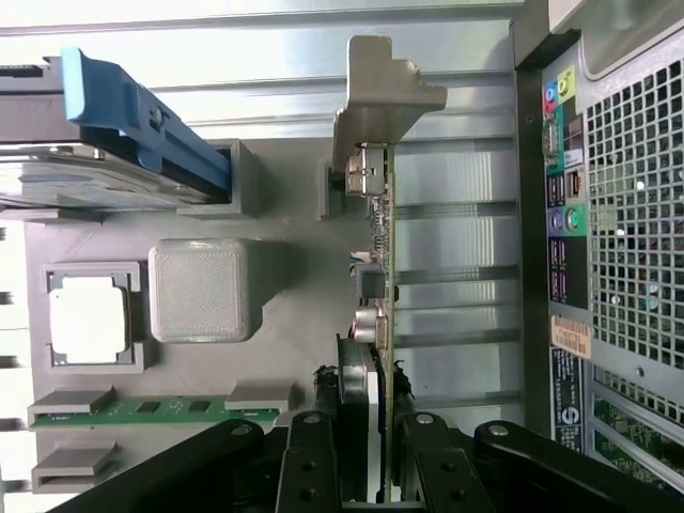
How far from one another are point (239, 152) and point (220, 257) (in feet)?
0.380

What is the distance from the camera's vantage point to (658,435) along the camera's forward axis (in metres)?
0.179

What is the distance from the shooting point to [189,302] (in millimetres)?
113

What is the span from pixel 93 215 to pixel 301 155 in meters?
0.126

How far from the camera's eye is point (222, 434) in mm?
98

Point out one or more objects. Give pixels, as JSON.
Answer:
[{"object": "gpu", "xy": [379, 247]}]

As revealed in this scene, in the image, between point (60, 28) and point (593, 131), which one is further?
point (60, 28)

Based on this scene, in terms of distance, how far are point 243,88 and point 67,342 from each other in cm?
18.0

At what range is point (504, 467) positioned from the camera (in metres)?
0.095

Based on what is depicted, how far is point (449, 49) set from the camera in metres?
0.253

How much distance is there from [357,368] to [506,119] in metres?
0.198

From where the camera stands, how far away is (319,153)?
251 millimetres

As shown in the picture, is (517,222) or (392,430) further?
(517,222)

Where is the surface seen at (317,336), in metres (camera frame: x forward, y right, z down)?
(0.255, -0.014, 0.045)

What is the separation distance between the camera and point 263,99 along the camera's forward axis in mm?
255

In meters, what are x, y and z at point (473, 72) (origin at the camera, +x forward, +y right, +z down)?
(0.254, 0.081, -0.115)

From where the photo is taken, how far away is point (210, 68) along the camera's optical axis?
25.5 cm

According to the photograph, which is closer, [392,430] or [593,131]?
[392,430]
